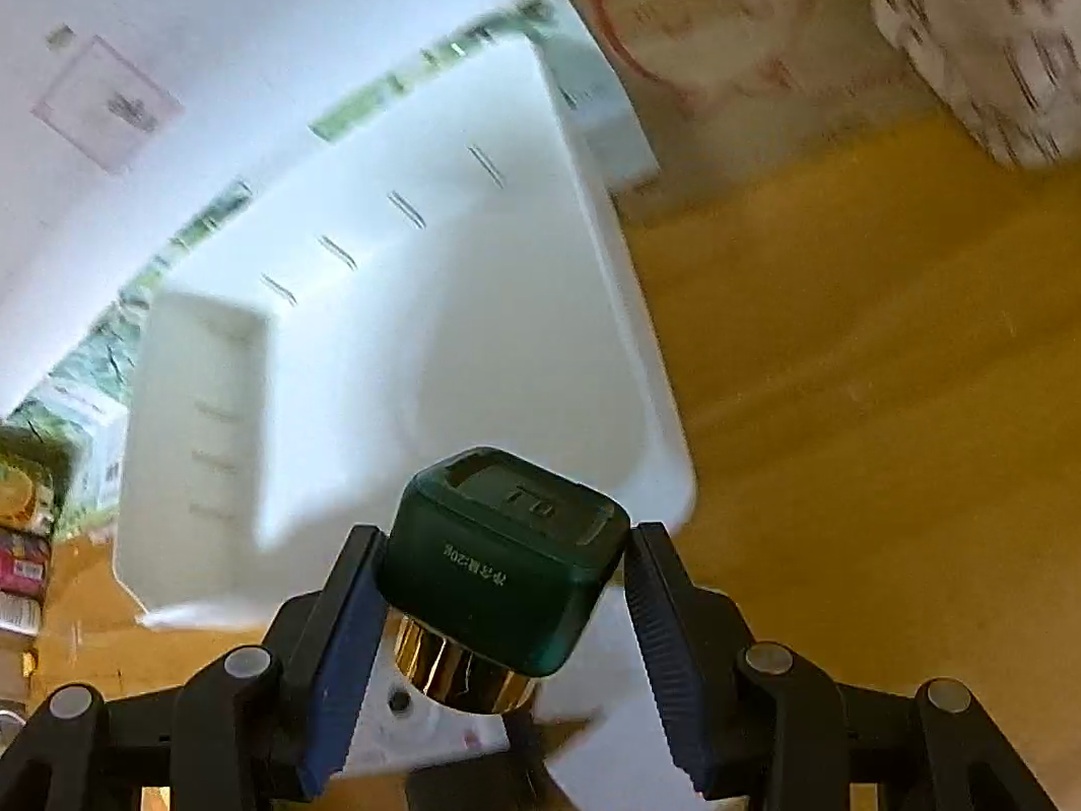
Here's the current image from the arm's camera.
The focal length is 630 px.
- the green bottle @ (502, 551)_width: 0.035 meters
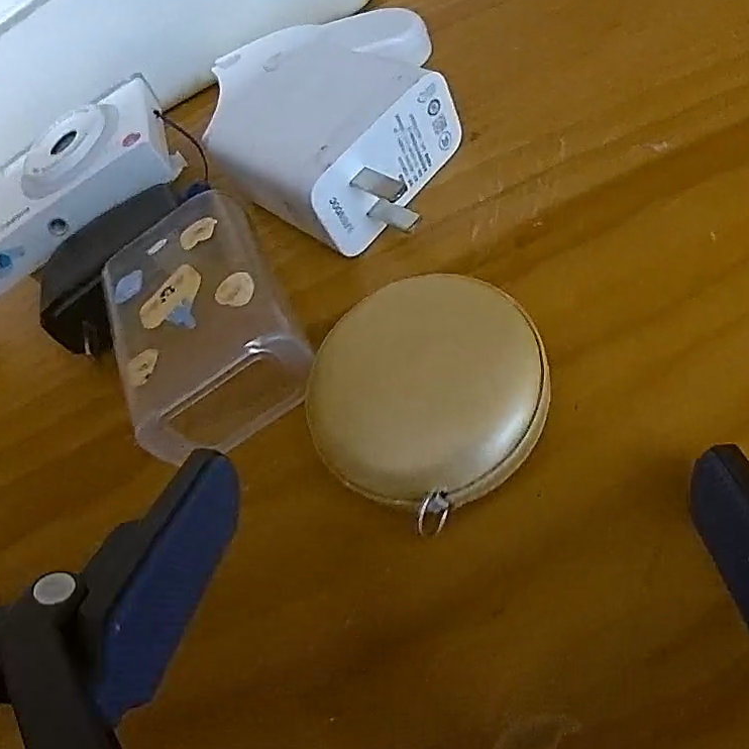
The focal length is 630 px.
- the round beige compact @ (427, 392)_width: 0.053 meters
